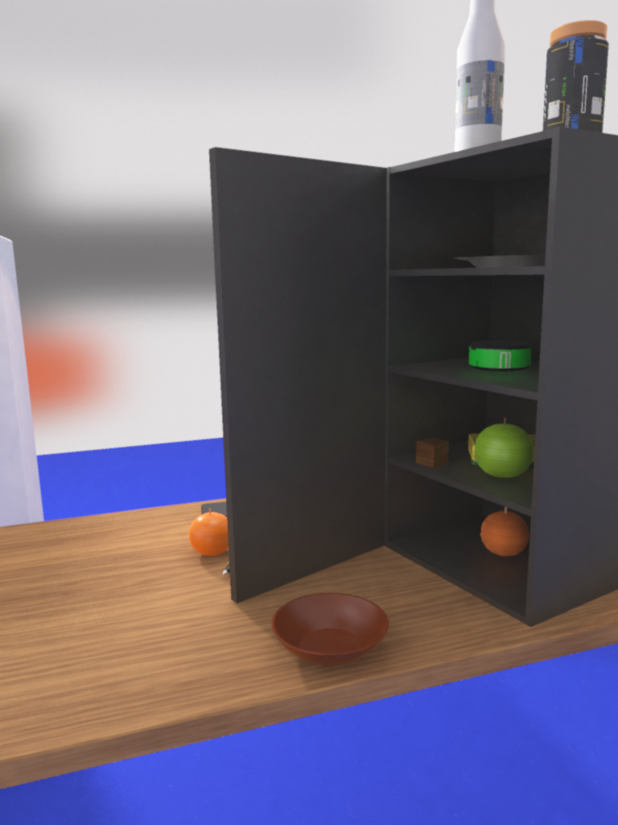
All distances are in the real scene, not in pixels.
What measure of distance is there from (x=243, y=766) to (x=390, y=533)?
1182 millimetres

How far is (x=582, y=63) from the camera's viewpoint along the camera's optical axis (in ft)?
2.386

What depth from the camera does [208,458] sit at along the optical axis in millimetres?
4890

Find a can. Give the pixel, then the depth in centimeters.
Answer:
(500, 355), 88.8 centimeters

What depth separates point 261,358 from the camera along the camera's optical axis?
32.31 inches

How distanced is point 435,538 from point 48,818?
4.492ft

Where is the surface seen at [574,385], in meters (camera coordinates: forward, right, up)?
(0.754, 0.311, 0.032)

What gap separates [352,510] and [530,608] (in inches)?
11.38

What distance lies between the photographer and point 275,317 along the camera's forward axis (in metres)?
0.825

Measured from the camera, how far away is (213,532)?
0.979 meters

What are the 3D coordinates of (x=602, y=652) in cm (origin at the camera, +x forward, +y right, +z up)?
(232.8, 105.9, -86.7)

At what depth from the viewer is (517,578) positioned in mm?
897

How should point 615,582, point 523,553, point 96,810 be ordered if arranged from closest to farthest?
point 615,582 → point 523,553 → point 96,810

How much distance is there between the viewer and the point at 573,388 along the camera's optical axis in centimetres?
75.4

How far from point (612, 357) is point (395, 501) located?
39.0 centimetres

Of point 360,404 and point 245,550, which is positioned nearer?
point 245,550

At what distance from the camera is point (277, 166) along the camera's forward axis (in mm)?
792

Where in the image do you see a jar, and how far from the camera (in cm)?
(576, 76), 73.2 cm

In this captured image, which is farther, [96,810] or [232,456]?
[96,810]
